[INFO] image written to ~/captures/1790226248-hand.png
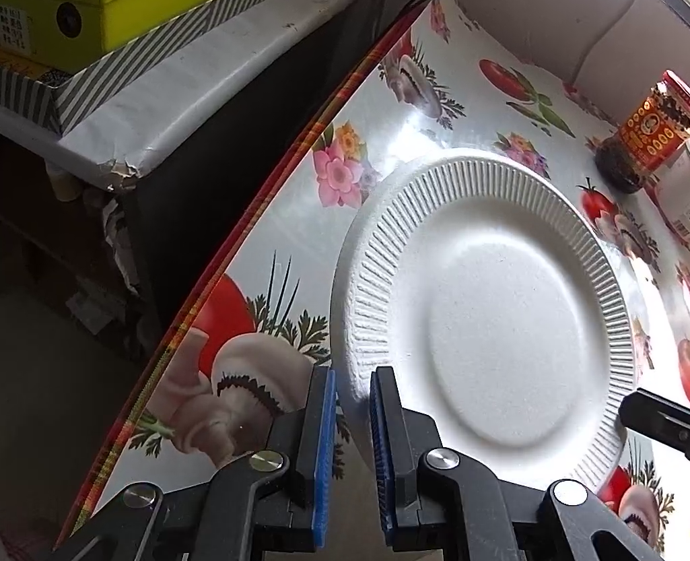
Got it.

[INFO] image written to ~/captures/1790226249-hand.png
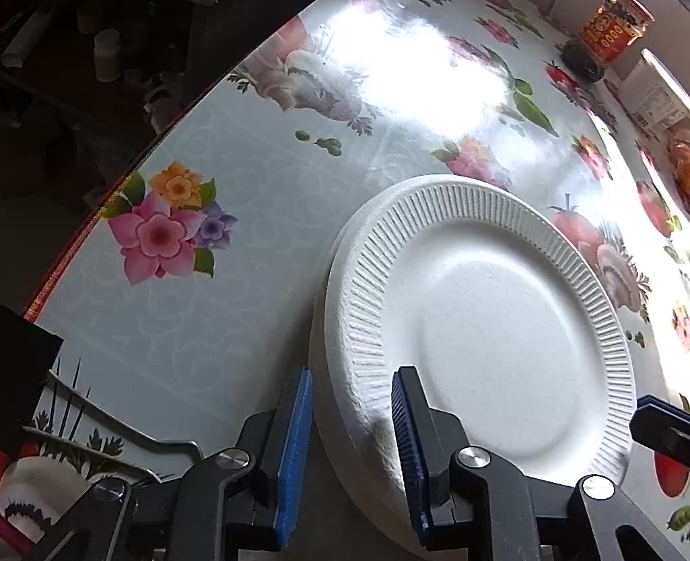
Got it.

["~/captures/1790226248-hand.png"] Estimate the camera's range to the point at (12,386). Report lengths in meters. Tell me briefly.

The point at (12,386) sits about 0.615 m away.

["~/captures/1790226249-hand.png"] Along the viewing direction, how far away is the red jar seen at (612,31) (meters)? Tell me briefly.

The red jar seen at (612,31) sits about 0.354 m away.

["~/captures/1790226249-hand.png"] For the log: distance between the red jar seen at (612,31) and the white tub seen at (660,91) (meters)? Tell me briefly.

Close to 0.114 m.

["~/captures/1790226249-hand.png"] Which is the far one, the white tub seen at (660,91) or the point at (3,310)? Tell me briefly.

Looks like the white tub seen at (660,91).

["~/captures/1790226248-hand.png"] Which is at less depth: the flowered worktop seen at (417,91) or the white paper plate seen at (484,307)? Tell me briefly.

It's the white paper plate.

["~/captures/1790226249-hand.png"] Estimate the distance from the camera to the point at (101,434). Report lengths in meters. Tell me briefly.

Roughly 0.119 m from the viewpoint.

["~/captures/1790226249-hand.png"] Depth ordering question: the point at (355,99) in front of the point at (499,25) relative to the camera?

Yes

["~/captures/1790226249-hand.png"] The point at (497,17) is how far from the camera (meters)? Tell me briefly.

The depth is 0.400 m.

